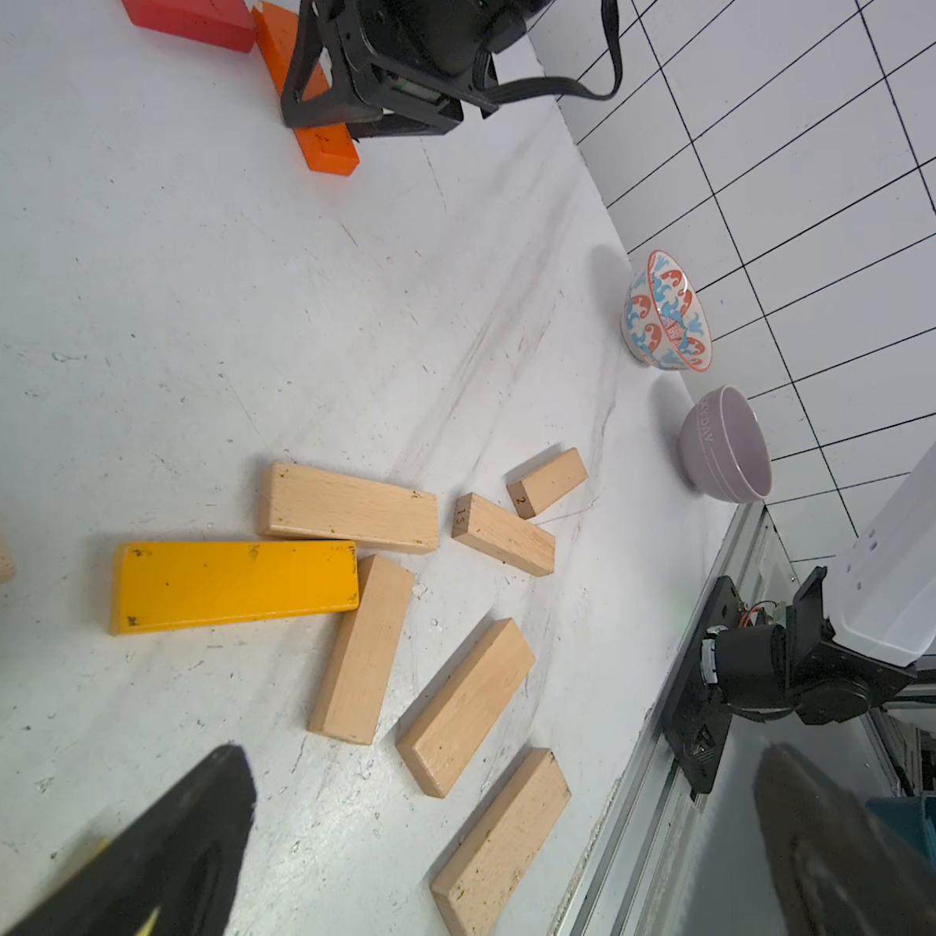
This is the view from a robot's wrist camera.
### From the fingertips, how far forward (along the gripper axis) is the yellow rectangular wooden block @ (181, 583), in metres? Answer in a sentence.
The approach-axis offset between the TCP and the yellow rectangular wooden block @ (181, 583) is 0.091 m.

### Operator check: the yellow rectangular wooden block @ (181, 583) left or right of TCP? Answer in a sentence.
To reach the yellow rectangular wooden block @ (181, 583), the hand has to go left.

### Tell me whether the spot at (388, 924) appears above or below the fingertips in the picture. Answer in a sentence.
In the picture, the spot at (388, 924) is below the fingertips.

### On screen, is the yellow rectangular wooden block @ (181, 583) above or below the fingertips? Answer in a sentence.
In the picture, the yellow rectangular wooden block @ (181, 583) is above the fingertips.

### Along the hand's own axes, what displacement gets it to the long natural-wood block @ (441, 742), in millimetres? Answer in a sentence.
The hand-frame displacement from the fingertips to the long natural-wood block @ (441, 742) is 23 mm left, 133 mm down and 106 mm forward.

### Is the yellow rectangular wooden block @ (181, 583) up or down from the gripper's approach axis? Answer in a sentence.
For pointing at the yellow rectangular wooden block @ (181, 583), the required vertical shift in the tool frame is down.

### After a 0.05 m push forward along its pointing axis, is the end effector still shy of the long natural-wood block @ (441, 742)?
yes

